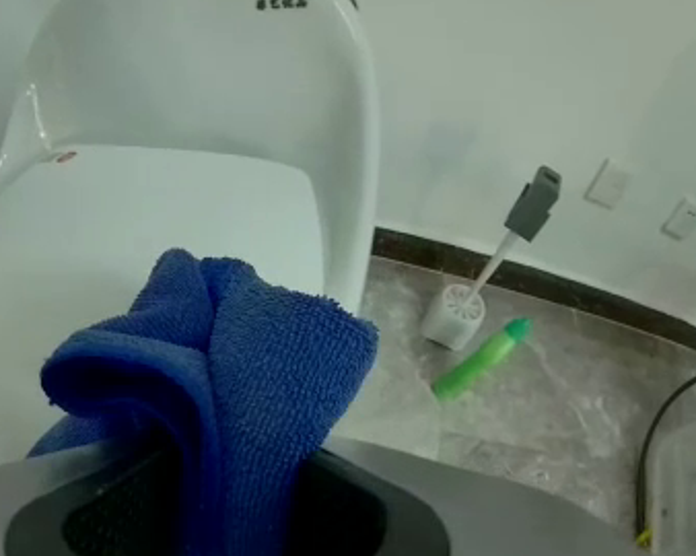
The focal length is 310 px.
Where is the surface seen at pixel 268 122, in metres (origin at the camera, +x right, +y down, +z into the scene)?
(-0.065, -0.143, 0.261)

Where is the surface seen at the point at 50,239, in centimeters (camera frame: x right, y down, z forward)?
(-22.3, -3.2, 16.4)

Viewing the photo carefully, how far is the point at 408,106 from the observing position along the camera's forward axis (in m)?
0.559

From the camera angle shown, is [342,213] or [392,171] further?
[392,171]

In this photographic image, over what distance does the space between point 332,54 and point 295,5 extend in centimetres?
5.3

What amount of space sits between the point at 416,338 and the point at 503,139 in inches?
17.25

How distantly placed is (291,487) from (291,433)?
0.017 metres

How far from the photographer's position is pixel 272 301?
0.320 ft

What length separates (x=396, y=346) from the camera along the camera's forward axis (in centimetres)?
69.4

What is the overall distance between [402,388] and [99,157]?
64.2 cm

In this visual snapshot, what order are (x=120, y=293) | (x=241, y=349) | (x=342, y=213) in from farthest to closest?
1. (x=342, y=213)
2. (x=120, y=293)
3. (x=241, y=349)

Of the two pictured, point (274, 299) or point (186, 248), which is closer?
point (274, 299)

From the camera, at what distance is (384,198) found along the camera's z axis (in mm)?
711

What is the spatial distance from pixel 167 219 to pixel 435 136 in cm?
55.4

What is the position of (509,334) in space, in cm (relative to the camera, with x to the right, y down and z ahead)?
(25.5, 8.5, 49.6)

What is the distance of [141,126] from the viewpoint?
0.254 m

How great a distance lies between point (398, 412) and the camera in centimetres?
60.9

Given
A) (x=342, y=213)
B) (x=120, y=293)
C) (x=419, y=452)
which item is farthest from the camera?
(x=419, y=452)

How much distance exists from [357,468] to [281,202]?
18.6cm

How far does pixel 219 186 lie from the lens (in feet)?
0.716

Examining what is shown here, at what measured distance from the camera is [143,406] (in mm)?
73

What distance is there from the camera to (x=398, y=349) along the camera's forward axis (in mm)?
694

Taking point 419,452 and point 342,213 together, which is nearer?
point 342,213
